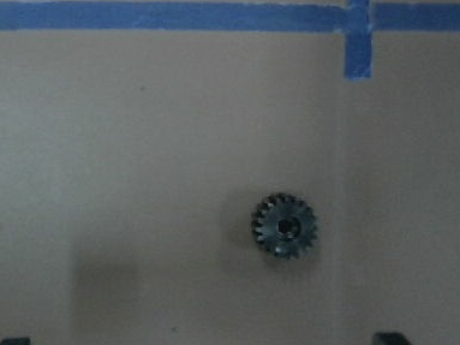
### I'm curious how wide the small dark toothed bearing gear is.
Around 23mm

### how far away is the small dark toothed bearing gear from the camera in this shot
Around 196mm

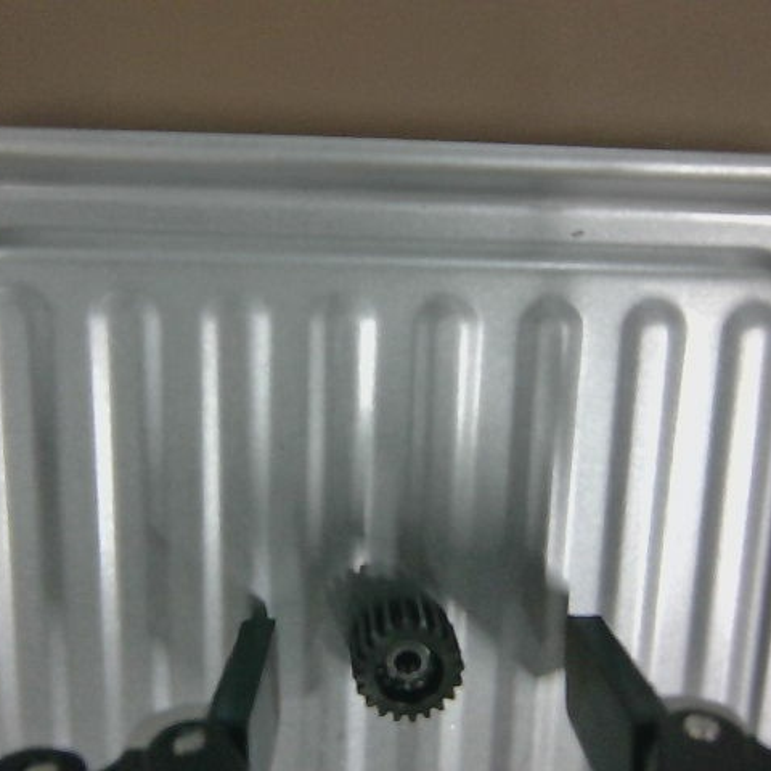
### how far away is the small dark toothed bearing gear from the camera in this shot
Around 148mm

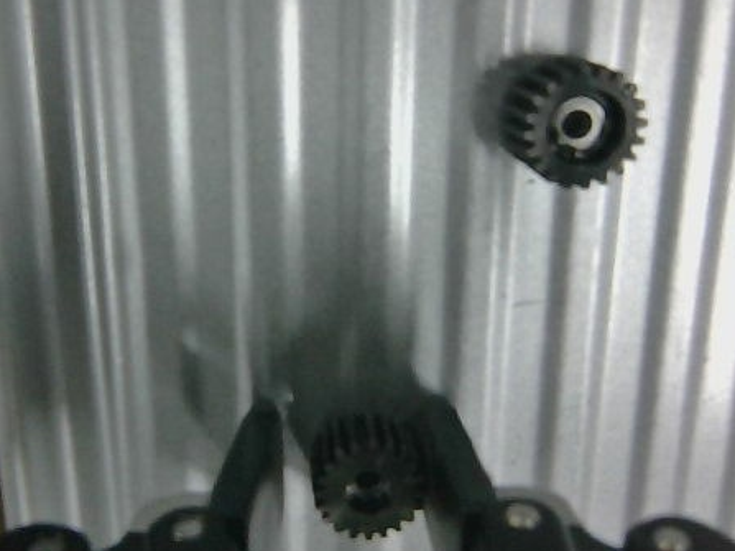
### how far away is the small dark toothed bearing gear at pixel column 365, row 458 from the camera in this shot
Around 142mm

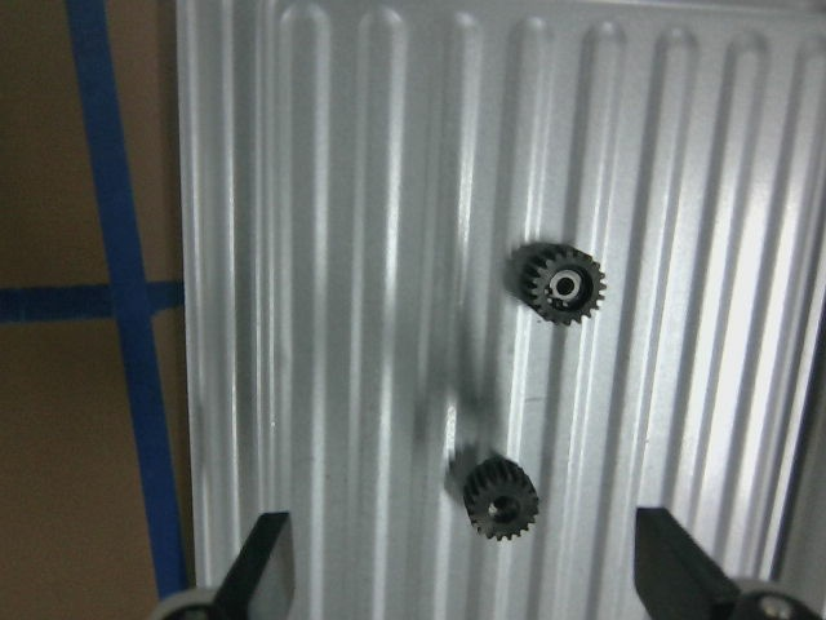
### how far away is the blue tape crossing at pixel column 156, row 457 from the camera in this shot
Around 187mm

